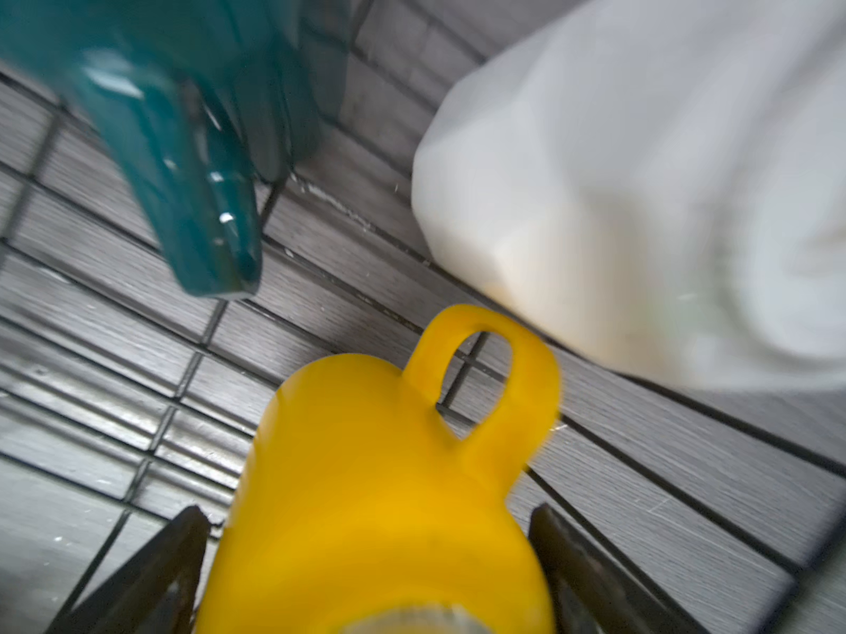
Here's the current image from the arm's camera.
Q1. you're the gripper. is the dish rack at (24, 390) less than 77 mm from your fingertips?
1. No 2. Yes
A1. 1.

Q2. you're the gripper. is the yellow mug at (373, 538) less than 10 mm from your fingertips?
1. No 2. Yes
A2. 1.

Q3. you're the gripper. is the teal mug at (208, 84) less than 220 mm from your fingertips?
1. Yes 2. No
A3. 1.

